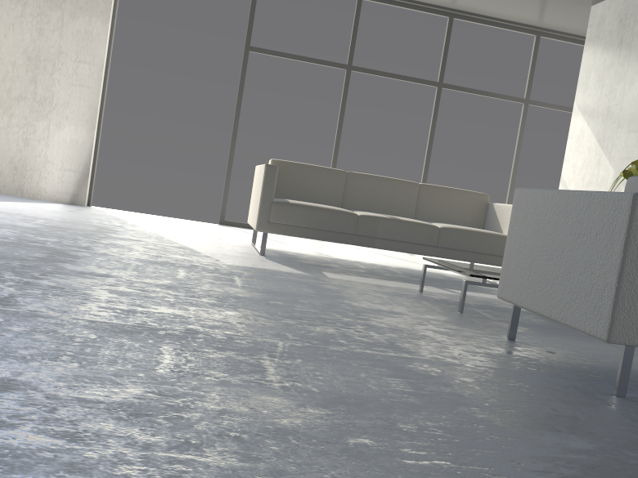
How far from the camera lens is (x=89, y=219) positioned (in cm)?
543

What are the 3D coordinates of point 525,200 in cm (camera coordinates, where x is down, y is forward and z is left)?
(-14, 272, -78)

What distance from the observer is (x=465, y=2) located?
276 inches

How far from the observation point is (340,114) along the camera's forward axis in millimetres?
7270

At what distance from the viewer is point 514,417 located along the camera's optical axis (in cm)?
171

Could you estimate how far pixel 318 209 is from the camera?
4.73m

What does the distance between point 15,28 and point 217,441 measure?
6.31 metres

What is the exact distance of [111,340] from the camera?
1.85 meters

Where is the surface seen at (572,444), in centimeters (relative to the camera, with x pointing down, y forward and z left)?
(45, 156, -55)

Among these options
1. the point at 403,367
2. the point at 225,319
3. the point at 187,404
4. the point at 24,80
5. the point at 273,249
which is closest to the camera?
the point at 187,404

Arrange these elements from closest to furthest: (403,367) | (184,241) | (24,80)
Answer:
(403,367) → (184,241) → (24,80)

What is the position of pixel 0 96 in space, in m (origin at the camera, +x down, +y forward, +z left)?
(-1.28, 6.59, 2.88)

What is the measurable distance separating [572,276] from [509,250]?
1.62 feet

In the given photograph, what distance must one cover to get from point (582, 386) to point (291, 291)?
4.72ft

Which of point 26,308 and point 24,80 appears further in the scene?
point 24,80

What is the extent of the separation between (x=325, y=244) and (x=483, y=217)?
5.50ft

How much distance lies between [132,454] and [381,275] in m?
3.54

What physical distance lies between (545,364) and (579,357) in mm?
309

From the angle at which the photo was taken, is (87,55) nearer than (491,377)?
No

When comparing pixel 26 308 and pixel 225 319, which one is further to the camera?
pixel 225 319

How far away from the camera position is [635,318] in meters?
2.08

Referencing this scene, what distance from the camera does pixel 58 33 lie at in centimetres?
662

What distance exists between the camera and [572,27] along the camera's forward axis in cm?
730
